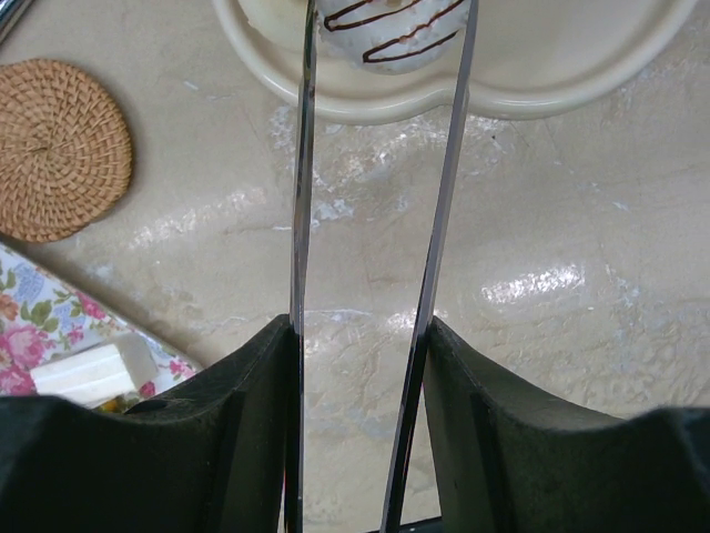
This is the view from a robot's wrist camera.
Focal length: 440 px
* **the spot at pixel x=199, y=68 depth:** 252 mm
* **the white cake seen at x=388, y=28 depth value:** 170 mm
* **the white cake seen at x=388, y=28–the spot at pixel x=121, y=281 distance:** 232 mm
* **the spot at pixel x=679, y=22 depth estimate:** 210 mm
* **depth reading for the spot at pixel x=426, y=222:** 260 mm
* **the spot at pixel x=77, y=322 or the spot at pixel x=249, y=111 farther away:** The spot at pixel x=77, y=322
